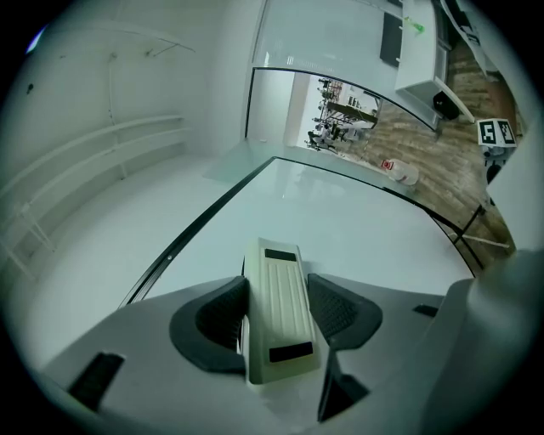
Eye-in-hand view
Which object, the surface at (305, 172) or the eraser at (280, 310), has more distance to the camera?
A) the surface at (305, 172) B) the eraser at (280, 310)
A
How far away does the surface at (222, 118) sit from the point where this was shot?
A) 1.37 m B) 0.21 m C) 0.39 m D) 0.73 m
A
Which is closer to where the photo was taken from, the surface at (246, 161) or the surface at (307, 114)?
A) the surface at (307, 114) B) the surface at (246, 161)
B
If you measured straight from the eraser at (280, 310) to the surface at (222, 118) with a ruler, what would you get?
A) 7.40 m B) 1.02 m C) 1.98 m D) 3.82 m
C
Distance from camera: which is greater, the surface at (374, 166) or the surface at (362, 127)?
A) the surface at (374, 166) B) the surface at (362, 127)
B
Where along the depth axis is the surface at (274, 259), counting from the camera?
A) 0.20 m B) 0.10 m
B
